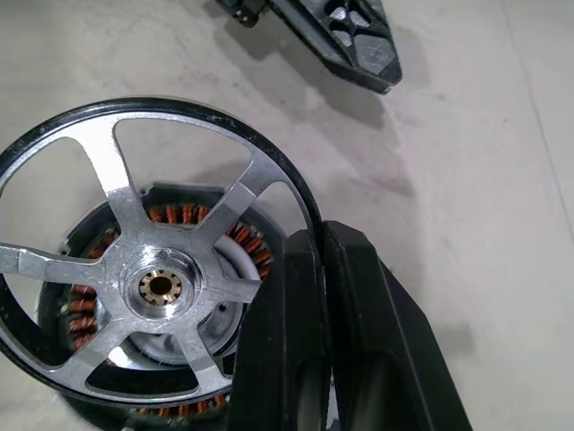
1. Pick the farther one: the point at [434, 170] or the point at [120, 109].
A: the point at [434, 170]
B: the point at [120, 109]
A
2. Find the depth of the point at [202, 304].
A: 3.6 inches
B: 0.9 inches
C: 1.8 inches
A
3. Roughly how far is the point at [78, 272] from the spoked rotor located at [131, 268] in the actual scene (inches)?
0.5 inches
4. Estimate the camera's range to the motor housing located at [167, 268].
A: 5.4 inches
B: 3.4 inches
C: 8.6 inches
B
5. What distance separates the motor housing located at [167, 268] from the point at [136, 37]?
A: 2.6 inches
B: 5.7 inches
B
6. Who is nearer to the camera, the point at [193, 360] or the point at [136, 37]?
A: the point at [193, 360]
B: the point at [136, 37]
A
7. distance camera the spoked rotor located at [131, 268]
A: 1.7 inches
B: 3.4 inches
B
